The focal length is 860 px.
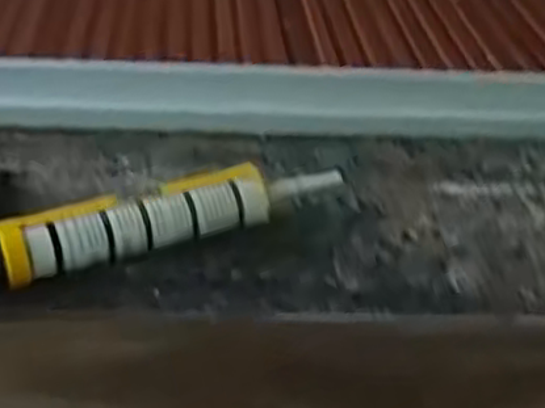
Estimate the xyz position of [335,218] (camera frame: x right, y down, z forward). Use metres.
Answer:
(0.060, 0.014, 0.835)

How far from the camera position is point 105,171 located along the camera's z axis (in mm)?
871

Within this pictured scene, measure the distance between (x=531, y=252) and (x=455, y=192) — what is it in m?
0.11

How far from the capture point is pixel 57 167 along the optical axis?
87.1 centimetres

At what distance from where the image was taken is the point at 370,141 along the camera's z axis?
950 millimetres

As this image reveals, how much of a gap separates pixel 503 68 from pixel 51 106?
52.5 centimetres

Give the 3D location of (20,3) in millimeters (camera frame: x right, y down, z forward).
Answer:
(-320, -255, 1065)

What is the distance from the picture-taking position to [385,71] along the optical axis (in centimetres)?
98.3

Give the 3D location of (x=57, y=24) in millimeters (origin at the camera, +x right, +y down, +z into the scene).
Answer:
(-265, -221, 1034)

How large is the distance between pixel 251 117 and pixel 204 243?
0.719 feet

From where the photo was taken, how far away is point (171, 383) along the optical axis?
55.8 cm

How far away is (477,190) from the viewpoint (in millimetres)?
895

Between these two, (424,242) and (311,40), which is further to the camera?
(311,40)

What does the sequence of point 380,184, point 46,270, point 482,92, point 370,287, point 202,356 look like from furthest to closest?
point 482,92
point 380,184
point 370,287
point 46,270
point 202,356

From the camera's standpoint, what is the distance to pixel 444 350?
61.2cm

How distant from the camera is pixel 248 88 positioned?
95.8cm

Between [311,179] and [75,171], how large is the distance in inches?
9.54

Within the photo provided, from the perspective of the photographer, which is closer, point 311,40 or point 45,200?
point 45,200

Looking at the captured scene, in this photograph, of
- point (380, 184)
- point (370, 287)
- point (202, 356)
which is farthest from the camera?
point (380, 184)

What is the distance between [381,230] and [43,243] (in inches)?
12.62

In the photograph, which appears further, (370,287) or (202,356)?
(370,287)

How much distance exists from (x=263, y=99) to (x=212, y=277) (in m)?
0.28

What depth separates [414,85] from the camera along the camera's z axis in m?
1.01
